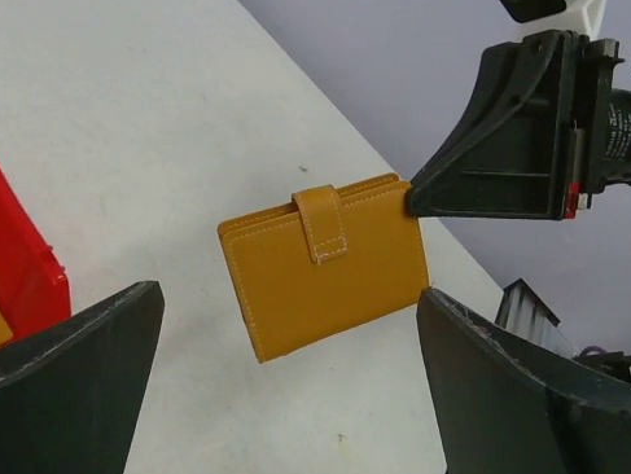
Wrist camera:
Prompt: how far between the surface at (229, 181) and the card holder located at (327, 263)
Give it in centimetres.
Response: 27.6 cm

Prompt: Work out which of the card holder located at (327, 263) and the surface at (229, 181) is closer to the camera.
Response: the card holder located at (327, 263)

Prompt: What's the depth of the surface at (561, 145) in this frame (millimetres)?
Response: 272 mm

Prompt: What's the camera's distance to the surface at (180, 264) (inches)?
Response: 16.6 in

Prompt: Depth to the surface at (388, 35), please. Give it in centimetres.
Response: 72.1 cm

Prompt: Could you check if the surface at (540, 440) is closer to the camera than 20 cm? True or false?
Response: true

